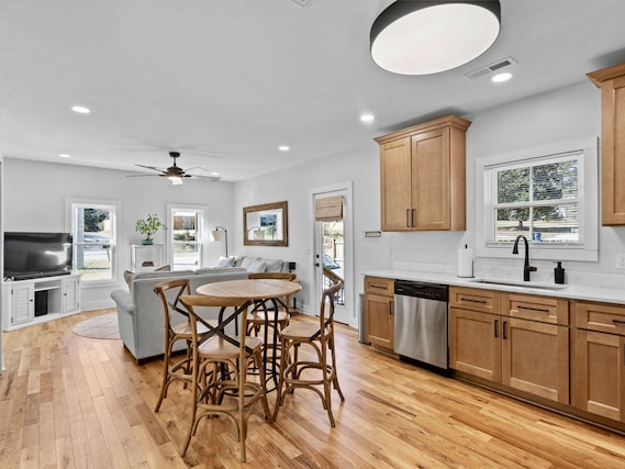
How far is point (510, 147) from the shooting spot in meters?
3.42

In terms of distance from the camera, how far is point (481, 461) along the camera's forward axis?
2102 millimetres

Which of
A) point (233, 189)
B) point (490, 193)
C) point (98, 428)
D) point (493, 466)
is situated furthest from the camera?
point (233, 189)

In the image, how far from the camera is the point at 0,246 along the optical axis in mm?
3535

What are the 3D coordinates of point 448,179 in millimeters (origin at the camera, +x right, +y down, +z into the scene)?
(1392, -561, 3584)

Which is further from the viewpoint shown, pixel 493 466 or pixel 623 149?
pixel 623 149

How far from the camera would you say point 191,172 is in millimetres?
7161

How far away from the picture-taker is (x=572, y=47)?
240 centimetres

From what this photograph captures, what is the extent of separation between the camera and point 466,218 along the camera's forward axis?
3736 mm

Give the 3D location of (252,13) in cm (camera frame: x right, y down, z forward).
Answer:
(-35, -128, 204)

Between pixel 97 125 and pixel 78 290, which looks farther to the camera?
pixel 78 290

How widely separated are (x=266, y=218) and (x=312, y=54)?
4.83 meters

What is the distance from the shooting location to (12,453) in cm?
223

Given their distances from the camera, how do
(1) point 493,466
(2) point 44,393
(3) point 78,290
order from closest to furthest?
(1) point 493,466
(2) point 44,393
(3) point 78,290

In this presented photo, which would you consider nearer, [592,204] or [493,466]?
[493,466]

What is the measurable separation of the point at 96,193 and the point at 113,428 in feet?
17.3

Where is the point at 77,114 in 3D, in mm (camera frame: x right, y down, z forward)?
(-2474, -1261, 3741)

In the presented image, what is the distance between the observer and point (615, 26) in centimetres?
216

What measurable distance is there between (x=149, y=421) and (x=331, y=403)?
1.34 m

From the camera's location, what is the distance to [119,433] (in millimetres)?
2425

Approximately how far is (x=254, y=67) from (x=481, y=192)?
8.26ft

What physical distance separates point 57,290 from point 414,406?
5.97 metres

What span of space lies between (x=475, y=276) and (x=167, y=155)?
472 centimetres
